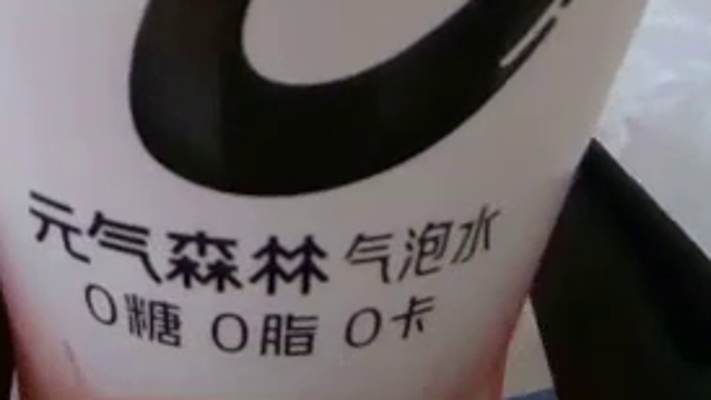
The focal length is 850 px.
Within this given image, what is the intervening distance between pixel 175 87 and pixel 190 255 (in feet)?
0.05

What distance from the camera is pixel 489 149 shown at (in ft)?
0.23

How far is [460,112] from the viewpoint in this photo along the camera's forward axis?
2.56 inches

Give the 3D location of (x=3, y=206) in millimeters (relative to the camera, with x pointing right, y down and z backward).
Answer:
(-31, 1, -72)

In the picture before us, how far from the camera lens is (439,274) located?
0.250 ft

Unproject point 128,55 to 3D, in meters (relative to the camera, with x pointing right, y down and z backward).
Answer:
(-0.016, -0.010, -0.056)

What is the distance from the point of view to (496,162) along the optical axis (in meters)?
0.07

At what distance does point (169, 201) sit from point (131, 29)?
15mm

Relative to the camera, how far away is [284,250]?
6.8cm

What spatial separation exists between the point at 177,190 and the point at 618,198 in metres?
0.06

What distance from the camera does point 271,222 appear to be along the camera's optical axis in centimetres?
6.6

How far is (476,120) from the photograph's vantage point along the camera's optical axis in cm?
6.6

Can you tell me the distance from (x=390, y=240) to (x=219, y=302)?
0.01 metres

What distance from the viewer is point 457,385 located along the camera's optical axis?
0.292 feet

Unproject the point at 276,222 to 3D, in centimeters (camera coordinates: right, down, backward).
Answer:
(-0.7, 0.2, -6.7)

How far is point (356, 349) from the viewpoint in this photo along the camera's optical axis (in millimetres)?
78
